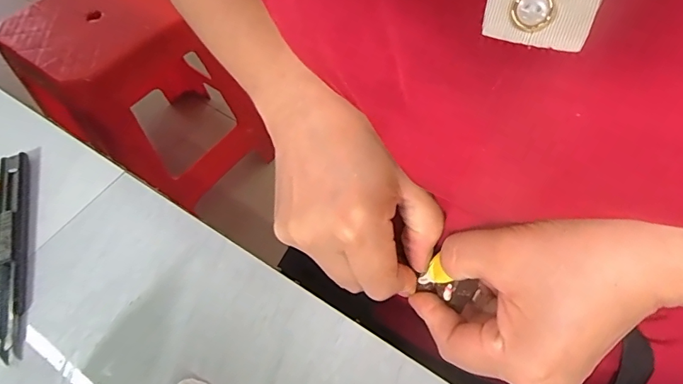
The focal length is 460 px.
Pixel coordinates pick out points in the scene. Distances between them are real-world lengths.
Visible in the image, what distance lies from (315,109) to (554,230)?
0.12 m

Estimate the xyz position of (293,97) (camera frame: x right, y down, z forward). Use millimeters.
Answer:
(-23, -46, 224)

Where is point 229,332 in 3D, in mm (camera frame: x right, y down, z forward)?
(-60, 76, 260)

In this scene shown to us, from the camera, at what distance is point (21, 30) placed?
35.31 inches

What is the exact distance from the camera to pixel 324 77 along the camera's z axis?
197 mm

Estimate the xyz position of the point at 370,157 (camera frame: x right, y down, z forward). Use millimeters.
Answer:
(13, -15, 204)

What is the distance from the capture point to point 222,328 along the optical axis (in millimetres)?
261

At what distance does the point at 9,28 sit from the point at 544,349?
108.1 cm

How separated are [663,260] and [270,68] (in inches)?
7.69

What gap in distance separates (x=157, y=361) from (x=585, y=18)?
254mm

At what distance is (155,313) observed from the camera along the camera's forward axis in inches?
10.61

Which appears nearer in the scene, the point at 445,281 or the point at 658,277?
the point at 658,277

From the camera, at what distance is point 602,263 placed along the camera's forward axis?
174mm

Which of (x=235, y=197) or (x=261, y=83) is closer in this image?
(x=261, y=83)

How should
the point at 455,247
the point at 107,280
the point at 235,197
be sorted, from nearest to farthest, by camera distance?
1. the point at 455,247
2. the point at 107,280
3. the point at 235,197

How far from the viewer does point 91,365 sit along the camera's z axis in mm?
258

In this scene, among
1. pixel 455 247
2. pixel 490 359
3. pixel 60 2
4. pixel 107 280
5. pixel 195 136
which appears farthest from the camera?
pixel 195 136

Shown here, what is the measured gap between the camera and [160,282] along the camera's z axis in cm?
27.9

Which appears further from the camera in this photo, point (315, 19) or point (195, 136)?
point (195, 136)

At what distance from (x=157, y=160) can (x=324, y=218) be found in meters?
0.94

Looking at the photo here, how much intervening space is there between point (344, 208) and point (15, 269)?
21.4 cm

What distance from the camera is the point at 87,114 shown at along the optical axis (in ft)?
2.79

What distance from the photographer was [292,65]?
23.0cm
